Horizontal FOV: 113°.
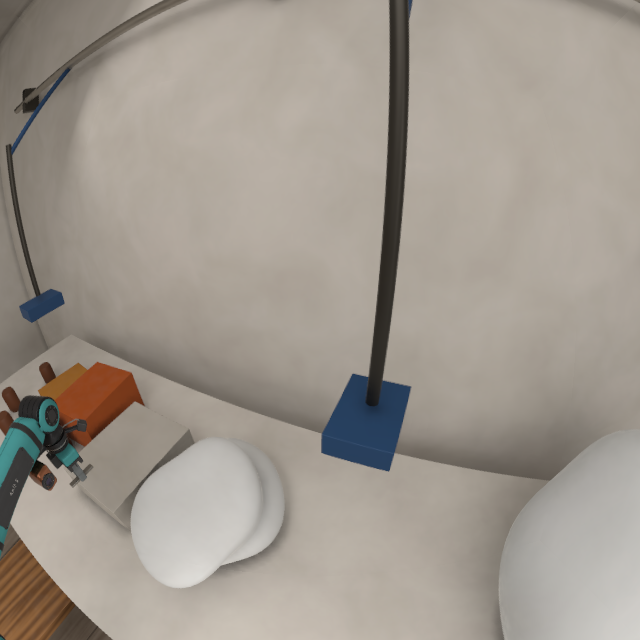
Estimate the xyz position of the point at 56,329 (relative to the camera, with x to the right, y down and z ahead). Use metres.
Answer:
(-2.212, 0.080, 2.109)

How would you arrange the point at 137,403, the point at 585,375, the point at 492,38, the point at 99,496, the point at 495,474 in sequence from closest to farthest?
the point at 492,38 → the point at 99,496 → the point at 585,375 → the point at 495,474 → the point at 137,403

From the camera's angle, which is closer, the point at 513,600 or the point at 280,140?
the point at 513,600

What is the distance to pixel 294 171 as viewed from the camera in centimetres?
87.2

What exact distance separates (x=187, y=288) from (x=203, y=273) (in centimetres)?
12.8

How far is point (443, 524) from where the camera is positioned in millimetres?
777

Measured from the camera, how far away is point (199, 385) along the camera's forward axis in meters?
1.529

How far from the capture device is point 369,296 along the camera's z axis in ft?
3.189

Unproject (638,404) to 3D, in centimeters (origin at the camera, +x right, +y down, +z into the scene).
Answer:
(114.0, 30.3, 73.8)

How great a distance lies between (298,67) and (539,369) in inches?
45.20

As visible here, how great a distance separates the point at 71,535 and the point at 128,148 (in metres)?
1.420

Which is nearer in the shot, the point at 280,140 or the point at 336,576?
the point at 336,576

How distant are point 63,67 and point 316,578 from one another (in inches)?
85.74

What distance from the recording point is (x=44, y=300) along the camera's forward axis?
1.095m

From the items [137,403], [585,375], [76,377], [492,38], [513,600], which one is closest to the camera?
[513,600]

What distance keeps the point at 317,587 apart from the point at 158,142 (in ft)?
4.923

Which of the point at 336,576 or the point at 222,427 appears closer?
the point at 336,576

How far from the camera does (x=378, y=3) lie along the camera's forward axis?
55.1cm

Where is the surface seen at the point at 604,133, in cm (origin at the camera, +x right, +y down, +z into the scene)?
(71.6, -46.9, 49.7)

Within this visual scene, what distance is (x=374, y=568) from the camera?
0.676m

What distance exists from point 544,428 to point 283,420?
1080 millimetres

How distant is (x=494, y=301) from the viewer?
2.720 ft

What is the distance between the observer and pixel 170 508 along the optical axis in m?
0.657
